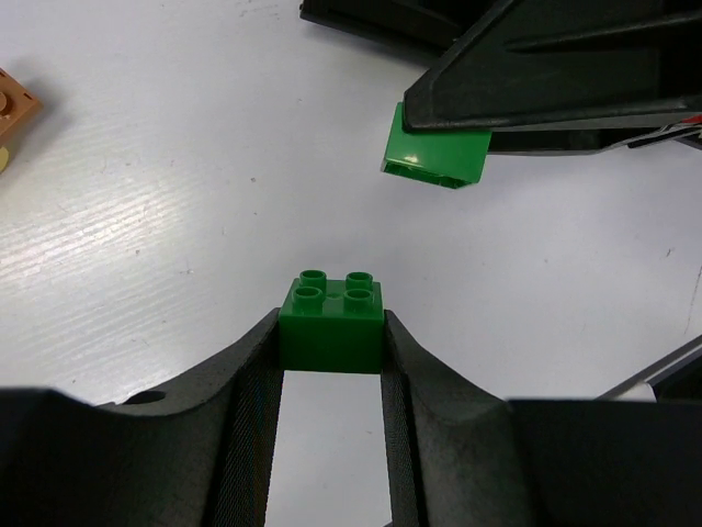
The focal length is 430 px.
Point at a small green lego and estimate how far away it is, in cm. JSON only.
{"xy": [330, 318], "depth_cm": 12.9}
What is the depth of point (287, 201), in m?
0.300
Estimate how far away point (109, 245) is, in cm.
27.1
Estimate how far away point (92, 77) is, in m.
0.264
